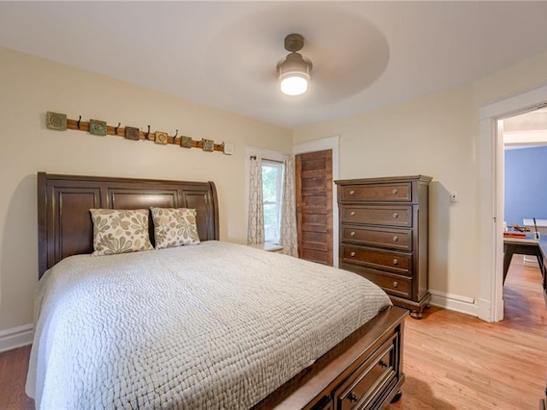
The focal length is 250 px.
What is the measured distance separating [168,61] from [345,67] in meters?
1.55

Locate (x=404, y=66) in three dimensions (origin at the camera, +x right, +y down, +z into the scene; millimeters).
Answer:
(1178, -1238, 2232)

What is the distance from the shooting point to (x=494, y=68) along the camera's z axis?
2248 millimetres

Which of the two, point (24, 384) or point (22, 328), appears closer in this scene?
point (24, 384)

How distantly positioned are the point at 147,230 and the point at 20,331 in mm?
1217

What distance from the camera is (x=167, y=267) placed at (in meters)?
1.61

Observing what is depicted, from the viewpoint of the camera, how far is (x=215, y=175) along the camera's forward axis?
10.6ft

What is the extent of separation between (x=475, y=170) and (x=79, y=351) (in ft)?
10.6

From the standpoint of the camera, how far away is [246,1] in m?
1.52

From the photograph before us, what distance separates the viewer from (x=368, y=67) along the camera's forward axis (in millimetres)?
2229

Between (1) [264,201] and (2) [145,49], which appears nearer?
(2) [145,49]

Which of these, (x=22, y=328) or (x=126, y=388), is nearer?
(x=126, y=388)

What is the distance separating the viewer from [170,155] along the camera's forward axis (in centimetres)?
284

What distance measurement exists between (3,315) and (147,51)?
239cm

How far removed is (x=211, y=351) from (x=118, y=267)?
119 centimetres

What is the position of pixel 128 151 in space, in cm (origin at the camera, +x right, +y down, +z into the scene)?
(-148, -55, 256)

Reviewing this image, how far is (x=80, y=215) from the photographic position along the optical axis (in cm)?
215

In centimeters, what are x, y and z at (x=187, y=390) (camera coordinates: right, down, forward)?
(-22, 48, 65)

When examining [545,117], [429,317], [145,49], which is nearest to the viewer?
[145,49]

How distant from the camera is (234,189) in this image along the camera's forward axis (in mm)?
3422

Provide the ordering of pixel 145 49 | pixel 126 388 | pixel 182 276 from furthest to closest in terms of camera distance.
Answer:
pixel 145 49, pixel 182 276, pixel 126 388

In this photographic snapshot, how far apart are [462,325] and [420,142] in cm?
193

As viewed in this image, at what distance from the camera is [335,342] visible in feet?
3.60
